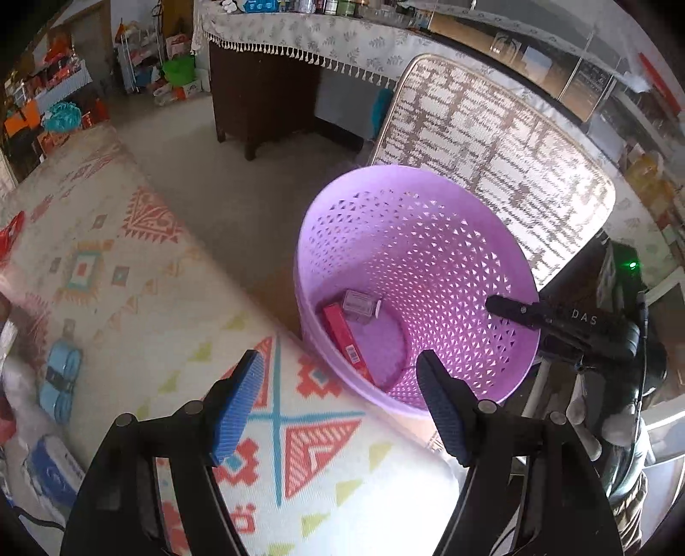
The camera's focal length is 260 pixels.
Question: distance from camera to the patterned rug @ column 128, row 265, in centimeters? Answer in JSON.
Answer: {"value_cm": 16}

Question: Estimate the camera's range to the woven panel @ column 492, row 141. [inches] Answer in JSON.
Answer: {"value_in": 12}

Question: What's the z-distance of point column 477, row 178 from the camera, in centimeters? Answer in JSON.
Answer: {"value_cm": 36}

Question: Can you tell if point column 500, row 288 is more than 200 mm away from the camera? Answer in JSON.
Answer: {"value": true}

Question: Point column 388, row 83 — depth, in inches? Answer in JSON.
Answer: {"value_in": 24}

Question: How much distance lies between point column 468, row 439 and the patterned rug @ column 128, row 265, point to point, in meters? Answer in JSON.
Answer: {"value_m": 0.24}

